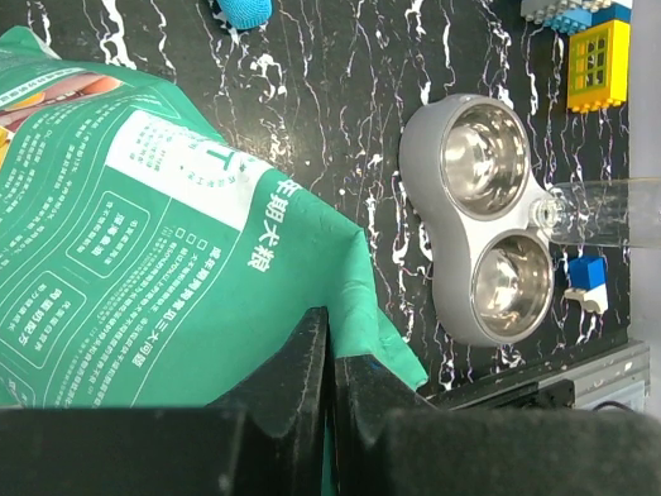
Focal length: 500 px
Distance of point [18, 172] from the lens?
A) 13 cm
B) 4 cm
C) 23 cm
D) 7 cm
C) 23 cm
Pick the nearer of point [488, 337] and point [86, 6].
A) point [488, 337]
B) point [86, 6]
B) point [86, 6]
For point [201, 77] and point [223, 153], how much farther from the camera is the first?
A) 26 cm
B) 12 cm
C) 37 cm
D) 18 cm
A) 26 cm
Please estimate how far point [162, 471] lies from point [18, 172].
A) 58 cm
B) 16 cm
C) 38 cm
D) 25 cm
D) 25 cm
I'm wondering how far point [488, 337] is from point [201, 77].
A) 177 cm
B) 86 cm
C) 41 cm
D) 365 cm
C) 41 cm
